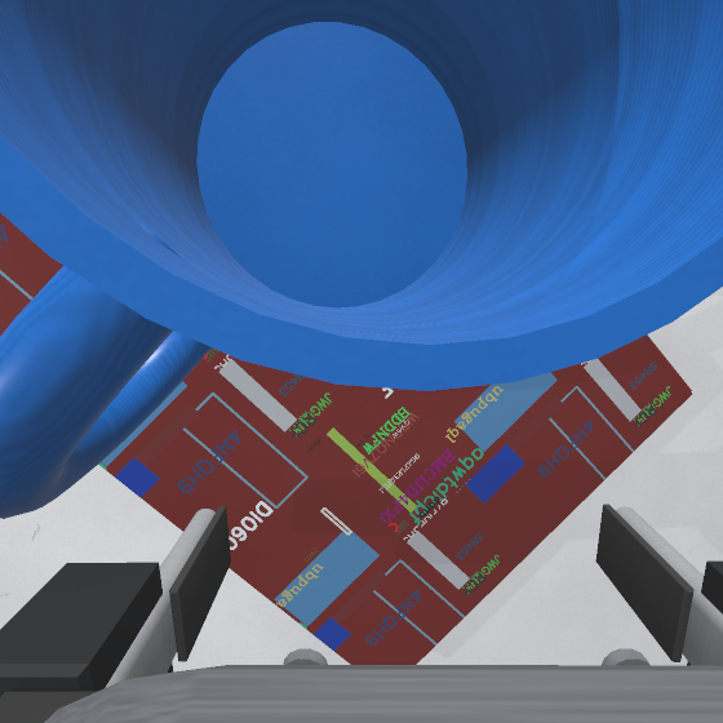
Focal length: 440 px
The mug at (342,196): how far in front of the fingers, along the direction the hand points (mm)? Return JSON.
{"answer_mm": 18}
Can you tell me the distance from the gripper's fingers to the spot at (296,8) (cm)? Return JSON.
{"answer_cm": 11.5}
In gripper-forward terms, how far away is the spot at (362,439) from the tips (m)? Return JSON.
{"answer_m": 0.018}
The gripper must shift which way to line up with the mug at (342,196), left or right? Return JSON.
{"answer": "left"}
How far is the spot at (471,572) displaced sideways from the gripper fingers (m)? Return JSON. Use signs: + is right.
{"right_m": 0.020}
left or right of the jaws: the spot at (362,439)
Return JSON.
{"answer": "left"}
